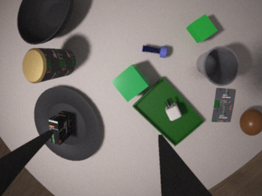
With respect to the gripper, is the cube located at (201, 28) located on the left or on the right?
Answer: Right.
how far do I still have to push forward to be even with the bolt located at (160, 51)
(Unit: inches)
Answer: Roughly 8.9 inches.
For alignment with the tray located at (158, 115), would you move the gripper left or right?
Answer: Right.
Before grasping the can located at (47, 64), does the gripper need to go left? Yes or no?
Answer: Yes.
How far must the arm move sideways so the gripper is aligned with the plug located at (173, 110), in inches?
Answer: Right: 3.3 inches.
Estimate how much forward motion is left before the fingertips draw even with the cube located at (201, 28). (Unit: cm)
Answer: Roughly 20.5 centimeters.
